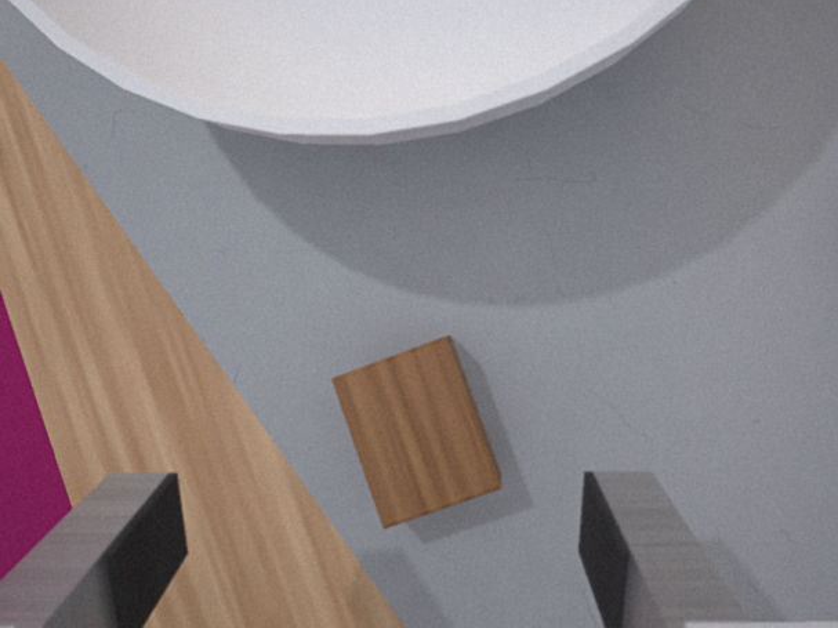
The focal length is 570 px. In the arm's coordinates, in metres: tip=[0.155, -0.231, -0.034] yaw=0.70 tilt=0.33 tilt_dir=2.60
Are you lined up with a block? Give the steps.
Block: pixel (417, 432)
Where the gripper would land: (412, 466)
Error right in the picture: about 0.001 m
Error up in the picture: about 0.008 m
Picture right, in the arm's axes = (cos(yaw), sin(yaw)) = (cos(0.70), sin(0.70)) = (0.765, 0.644)
Picture up, in the arm's axes = (-sin(yaw), cos(yaw)) = (-0.644, 0.765)
Move = error right * picture right + error up * picture up = 0.001 * (0.765, 0.644) + 0.008 * (-0.644, 0.765) = (-0.004, 0.007) m
New position = tip + move = (0.155, -0.231) + (-0.004, 0.007) = (0.151, -0.224) m
Length of the move = sqrt((-0.004)^2 + 0.007^2) = 0.008 m
Lined up (within 0.02 m)? 0.008 < 0.02, so yes
